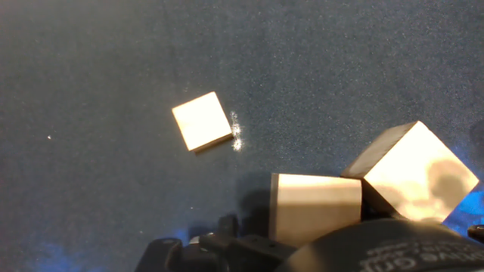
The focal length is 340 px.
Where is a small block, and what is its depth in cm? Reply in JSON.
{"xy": [200, 118], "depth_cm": 22.0}
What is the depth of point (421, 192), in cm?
19.9
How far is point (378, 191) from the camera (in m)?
0.198
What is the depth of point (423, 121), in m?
0.252
